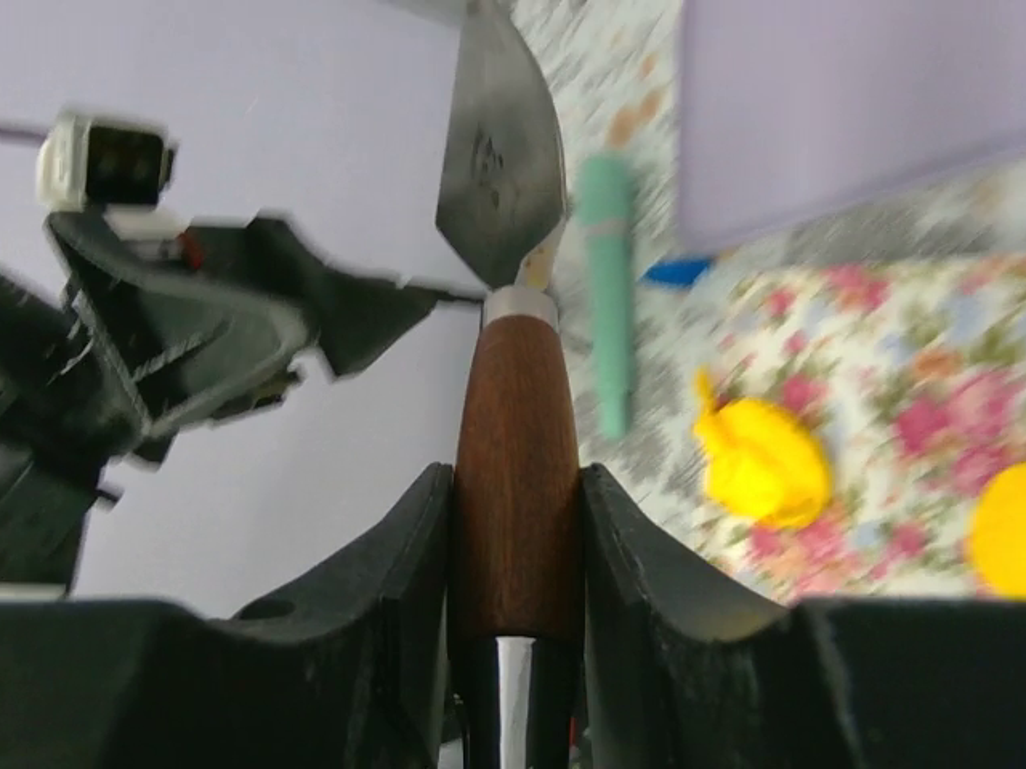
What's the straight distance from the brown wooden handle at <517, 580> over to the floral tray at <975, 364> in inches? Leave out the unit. 12.2
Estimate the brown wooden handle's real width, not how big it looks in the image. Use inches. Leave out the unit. 0.9
